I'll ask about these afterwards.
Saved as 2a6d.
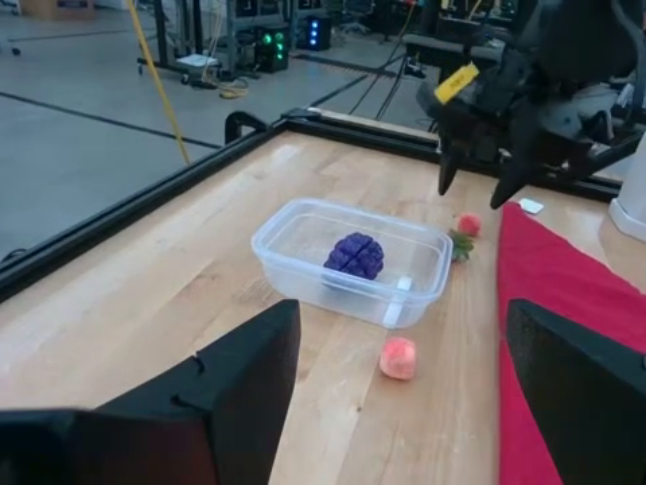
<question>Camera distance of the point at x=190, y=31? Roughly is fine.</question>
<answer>4.3 m</answer>
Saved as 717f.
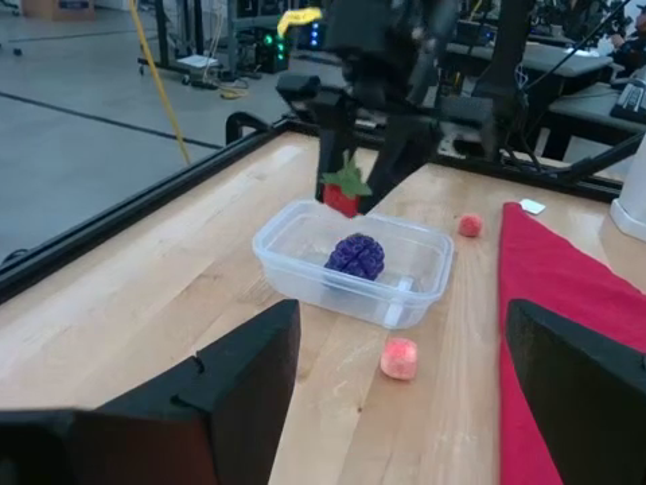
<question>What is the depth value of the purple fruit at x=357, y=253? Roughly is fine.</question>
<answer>0.4 m</answer>
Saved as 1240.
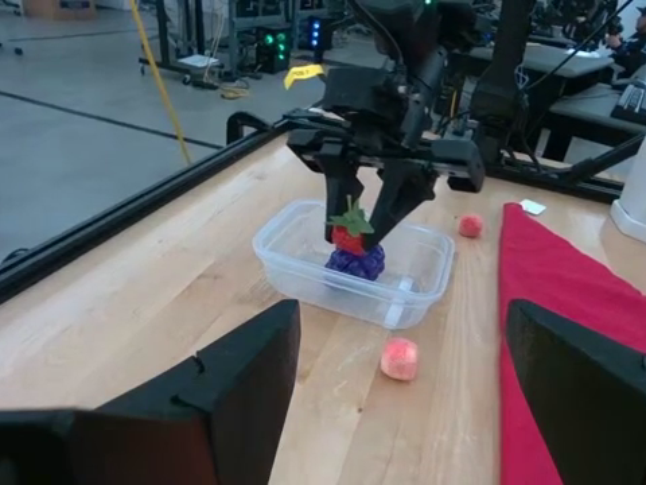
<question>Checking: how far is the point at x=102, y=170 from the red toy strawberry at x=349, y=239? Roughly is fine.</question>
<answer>2.6 m</answer>
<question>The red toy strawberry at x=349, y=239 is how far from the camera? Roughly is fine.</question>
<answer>0.4 m</answer>
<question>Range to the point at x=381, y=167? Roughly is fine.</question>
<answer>0.4 m</answer>
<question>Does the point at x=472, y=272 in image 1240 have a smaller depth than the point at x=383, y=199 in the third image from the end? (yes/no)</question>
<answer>Yes</answer>
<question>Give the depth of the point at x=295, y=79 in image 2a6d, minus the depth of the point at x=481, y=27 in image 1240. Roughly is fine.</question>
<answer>4.0 m</answer>
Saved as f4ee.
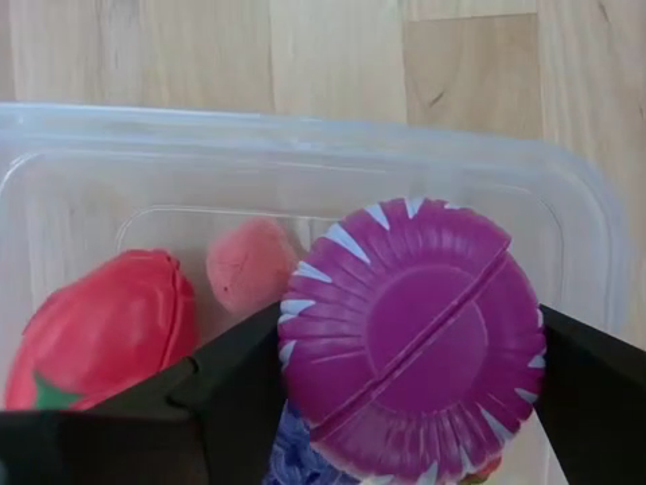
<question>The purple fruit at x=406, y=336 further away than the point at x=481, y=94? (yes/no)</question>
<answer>No</answer>
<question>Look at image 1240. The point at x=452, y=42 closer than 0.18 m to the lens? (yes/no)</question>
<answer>No</answer>
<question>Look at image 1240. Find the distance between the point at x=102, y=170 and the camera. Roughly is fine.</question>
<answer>2.6 m</answer>
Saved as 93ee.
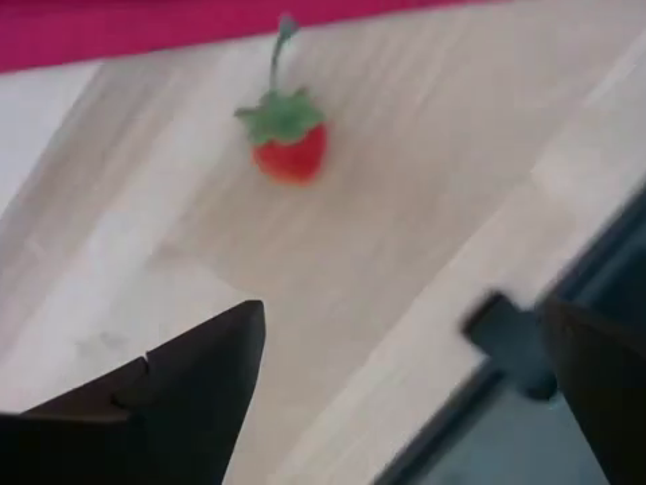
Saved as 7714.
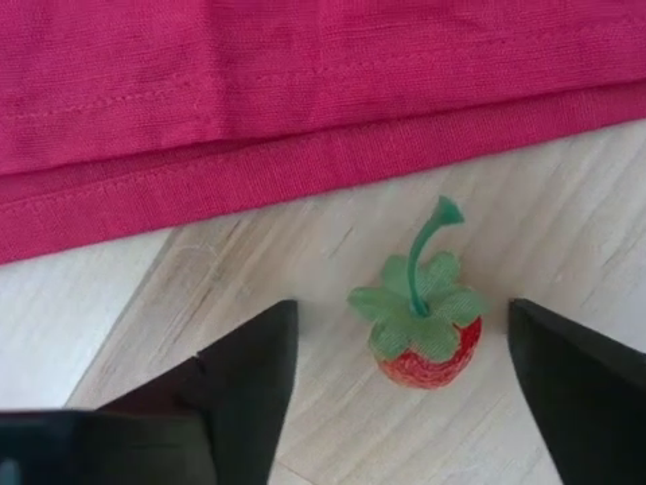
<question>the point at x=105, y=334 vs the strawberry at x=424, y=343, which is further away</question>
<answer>The point at x=105, y=334</answer>
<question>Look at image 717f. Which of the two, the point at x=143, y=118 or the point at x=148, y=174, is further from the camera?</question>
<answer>The point at x=143, y=118</answer>
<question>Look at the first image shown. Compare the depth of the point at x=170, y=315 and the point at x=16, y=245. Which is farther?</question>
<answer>The point at x=16, y=245</answer>
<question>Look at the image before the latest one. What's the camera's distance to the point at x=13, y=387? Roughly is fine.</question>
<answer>0.2 m</answer>
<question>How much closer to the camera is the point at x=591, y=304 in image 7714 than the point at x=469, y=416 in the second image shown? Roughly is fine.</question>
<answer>0.2 m</answer>
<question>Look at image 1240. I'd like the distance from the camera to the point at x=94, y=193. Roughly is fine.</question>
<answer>2.4 m</answer>
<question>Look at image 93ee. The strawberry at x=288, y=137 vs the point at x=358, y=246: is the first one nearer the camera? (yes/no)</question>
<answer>Yes</answer>
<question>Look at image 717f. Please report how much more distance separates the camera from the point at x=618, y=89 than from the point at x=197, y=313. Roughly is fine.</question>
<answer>0.8 m</answer>
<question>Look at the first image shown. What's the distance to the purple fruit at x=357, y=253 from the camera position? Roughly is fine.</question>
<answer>0.4 m</answer>
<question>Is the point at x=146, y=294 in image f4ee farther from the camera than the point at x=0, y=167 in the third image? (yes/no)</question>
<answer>No</answer>
